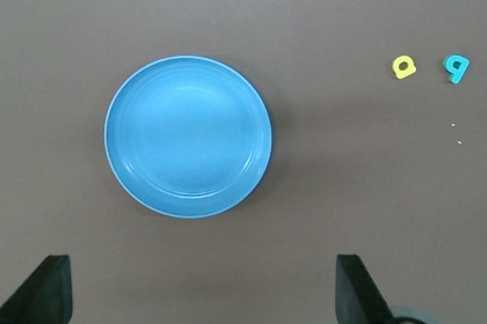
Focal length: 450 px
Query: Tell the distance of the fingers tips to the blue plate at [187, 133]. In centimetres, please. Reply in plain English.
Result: From the fingertips, the distance to the blue plate at [187, 133] comes to 38.5 cm.
